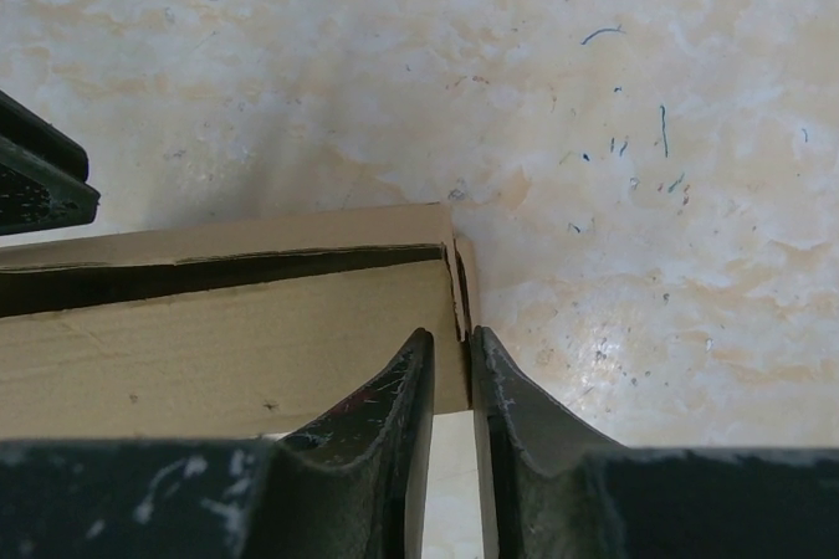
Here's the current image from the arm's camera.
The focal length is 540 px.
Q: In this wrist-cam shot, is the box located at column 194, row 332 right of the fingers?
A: no
